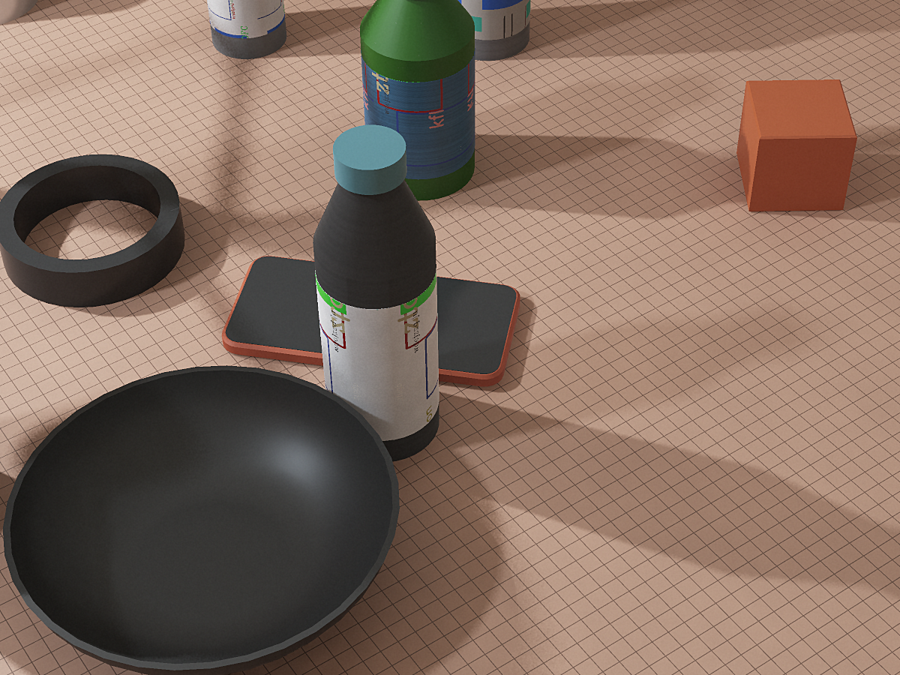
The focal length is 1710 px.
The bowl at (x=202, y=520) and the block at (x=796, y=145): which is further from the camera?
the block
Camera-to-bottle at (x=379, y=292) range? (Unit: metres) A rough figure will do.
0.72 m
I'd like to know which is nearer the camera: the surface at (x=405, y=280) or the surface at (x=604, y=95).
the surface at (x=405, y=280)
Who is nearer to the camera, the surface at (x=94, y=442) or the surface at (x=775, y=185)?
the surface at (x=94, y=442)
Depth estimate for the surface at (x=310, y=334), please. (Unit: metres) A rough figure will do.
0.85 m
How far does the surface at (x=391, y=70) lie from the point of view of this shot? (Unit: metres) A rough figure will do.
0.88 m
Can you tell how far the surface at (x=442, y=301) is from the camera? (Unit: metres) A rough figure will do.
0.86 m
